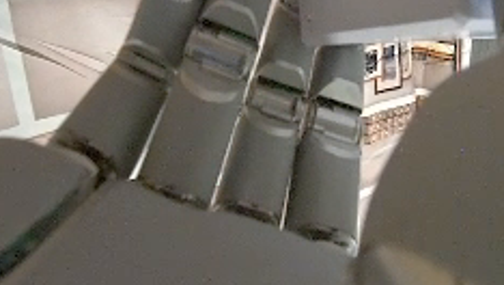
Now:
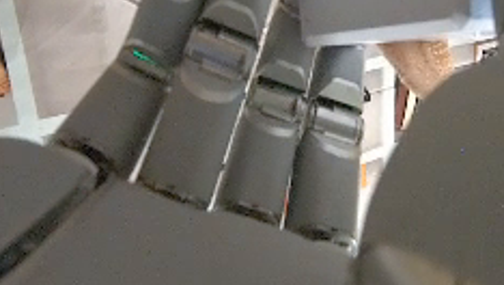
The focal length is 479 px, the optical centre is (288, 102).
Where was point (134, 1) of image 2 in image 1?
out of view
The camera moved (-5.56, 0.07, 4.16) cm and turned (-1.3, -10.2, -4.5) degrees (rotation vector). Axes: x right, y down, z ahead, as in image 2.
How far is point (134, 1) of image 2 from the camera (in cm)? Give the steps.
In image 1: out of view, so can't triangulate
Depth ~ 54.6 cm
